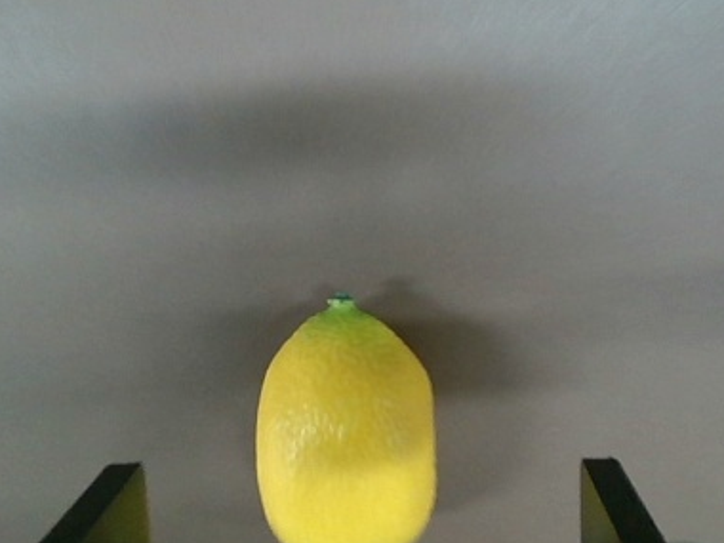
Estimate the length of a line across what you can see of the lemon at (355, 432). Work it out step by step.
Real size ≈ 5.6 cm
Edge pixels: (257, 436), (432, 430)
Apparent size = √((432 - 257)² + (436 - 430)²) = 175 px
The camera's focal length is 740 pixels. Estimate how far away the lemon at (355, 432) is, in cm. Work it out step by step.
Depth = focal length × real size / apparent size = 740 × 5.6 / 175 = 23.7 cm
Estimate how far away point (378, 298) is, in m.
0.278
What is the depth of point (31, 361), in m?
0.299
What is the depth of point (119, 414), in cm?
30.0
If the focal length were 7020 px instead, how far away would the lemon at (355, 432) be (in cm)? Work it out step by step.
Depth = focal length × real size / apparent size = 7020 × 5.6 / 175 = 224.6 cm
